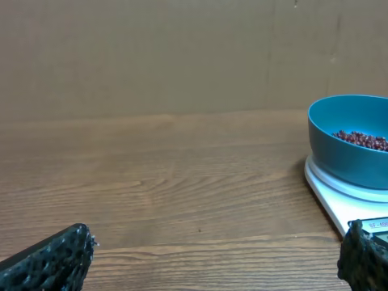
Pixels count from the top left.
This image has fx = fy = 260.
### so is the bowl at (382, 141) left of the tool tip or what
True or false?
False

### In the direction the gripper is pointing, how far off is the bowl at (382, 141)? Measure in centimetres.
27.4

